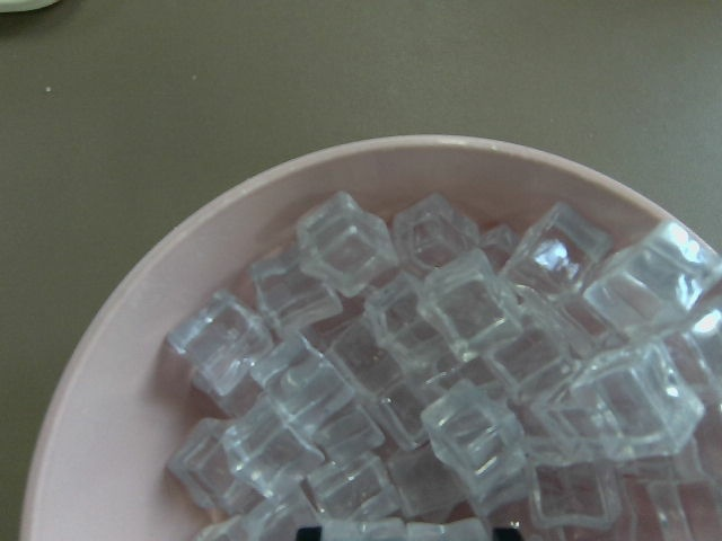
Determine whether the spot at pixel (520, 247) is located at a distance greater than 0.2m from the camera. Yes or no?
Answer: no
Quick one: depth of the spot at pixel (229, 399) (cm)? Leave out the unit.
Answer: 17.4
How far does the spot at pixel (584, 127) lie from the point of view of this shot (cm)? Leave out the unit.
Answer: 25.3
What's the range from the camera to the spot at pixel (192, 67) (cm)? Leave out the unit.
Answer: 25.9
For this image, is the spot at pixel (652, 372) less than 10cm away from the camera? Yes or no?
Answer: no
